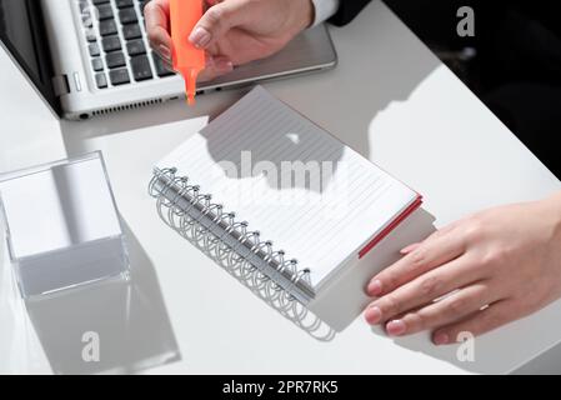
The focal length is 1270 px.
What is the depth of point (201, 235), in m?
1.053
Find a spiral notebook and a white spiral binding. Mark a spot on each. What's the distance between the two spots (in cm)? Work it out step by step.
Spiral notebook: at (279, 196), depth ≈ 105.3 cm
White spiral binding: at (235, 251), depth ≈ 104.1 cm
Gap across the image ≈ 5.8 cm
Depth gap = 105.3 − 104.1 = 1.2 cm
Straight-line distance = √(gap across the image² + depth gap²) = √(5.8² + 1.2²) = 5.9 cm
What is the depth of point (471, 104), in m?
1.138
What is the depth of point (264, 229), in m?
1.033
